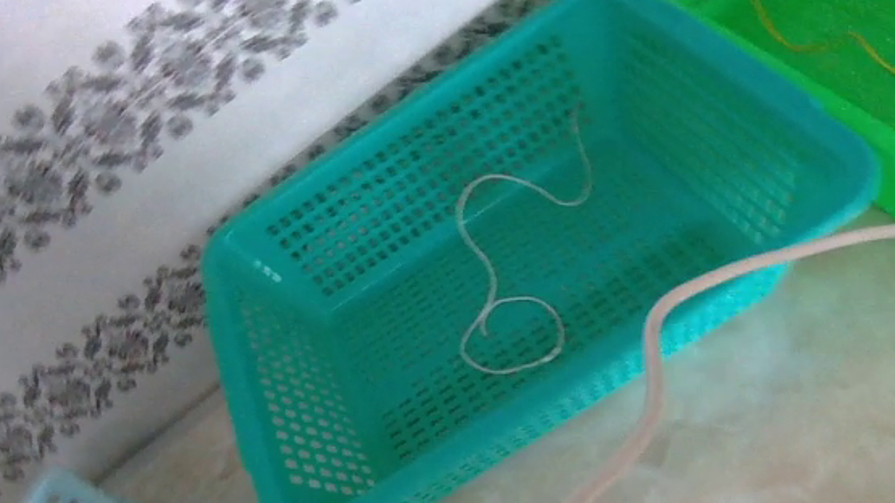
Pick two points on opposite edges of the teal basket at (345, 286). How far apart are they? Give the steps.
True size ≈ 35.5 cm
Edge pixels: (236, 431), (768, 70)
Size in pixels = √((768 − 236)² + (431 − 70)²) = 643 px
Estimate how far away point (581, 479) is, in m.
0.383
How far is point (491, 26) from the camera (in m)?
0.474
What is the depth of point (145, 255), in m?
0.454
